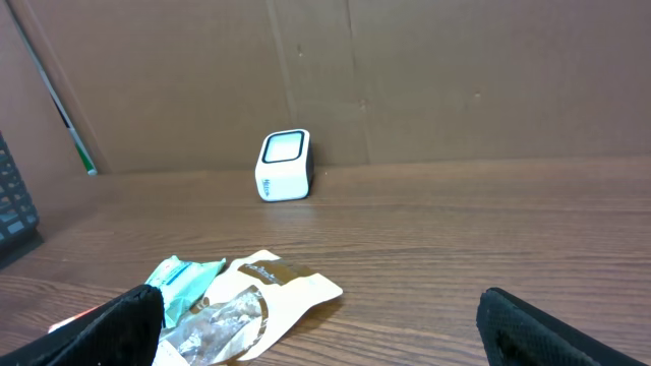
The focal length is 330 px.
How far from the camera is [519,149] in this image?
1.820 ft

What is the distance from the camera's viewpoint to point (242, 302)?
1.100 ft

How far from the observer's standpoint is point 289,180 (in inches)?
21.69

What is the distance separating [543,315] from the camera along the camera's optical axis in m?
0.073

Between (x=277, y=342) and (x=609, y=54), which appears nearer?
(x=277, y=342)

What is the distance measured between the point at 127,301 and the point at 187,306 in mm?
314

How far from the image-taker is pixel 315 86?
24.43 inches

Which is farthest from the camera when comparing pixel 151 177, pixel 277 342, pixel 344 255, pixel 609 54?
pixel 151 177

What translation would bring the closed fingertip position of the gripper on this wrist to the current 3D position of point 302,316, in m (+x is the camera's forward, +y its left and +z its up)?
(0.237, 0.020, -0.101)

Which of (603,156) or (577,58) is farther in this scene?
(603,156)

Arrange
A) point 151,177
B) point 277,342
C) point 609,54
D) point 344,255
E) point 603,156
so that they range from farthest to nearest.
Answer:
point 151,177, point 603,156, point 609,54, point 344,255, point 277,342

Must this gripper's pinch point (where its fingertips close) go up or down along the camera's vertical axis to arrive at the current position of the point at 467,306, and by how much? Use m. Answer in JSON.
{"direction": "down", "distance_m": 0.082}

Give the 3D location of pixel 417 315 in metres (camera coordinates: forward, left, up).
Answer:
(0.309, -0.089, -0.126)

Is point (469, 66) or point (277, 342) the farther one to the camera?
point (469, 66)

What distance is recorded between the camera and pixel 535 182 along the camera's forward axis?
1.578 feet

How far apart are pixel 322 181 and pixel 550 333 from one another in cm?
55.5

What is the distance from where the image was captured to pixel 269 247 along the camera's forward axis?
45.4 cm

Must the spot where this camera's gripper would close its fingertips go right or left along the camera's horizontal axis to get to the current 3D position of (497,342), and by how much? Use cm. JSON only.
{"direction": "right", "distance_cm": 4.6}

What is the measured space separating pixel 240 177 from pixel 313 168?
0.173m

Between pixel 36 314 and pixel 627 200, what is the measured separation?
2.462 ft

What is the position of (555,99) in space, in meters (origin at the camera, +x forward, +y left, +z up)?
(0.505, -0.360, 0.128)

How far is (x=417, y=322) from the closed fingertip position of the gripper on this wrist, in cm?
24.3

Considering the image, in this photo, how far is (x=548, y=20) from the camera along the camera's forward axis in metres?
0.465

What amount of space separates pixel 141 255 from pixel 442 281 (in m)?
0.423

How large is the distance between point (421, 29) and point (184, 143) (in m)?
0.577

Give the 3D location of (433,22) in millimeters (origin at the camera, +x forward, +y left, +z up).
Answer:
(512, -174, 248)

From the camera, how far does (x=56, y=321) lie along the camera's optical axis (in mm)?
392
